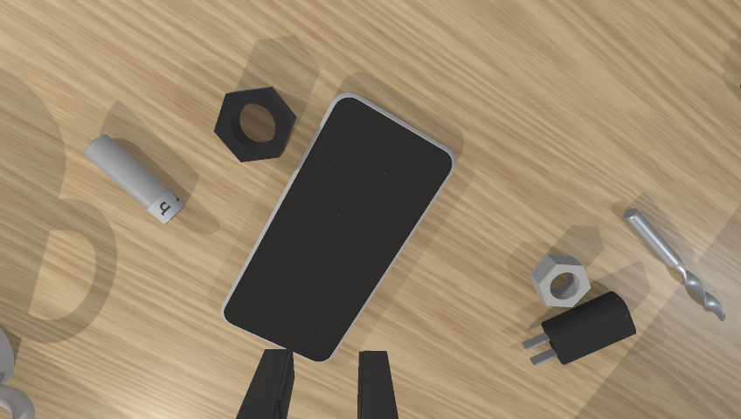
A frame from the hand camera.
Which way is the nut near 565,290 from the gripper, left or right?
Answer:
Right.
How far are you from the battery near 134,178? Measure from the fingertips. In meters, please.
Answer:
0.150m.
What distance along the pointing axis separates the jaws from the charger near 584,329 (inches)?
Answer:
4.1in.
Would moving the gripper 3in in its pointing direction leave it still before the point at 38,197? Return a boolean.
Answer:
True
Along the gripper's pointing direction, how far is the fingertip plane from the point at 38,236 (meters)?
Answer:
0.116m.
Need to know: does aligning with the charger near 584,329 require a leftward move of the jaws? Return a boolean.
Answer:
False
